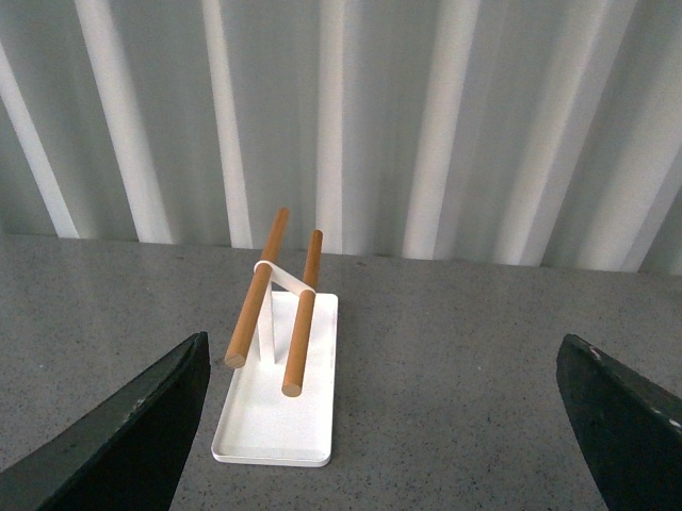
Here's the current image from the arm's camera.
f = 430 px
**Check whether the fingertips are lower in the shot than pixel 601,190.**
yes

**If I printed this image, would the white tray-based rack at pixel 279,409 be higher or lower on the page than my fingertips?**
lower

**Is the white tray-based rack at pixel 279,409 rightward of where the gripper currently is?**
no

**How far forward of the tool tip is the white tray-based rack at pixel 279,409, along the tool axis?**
~221 millimeters

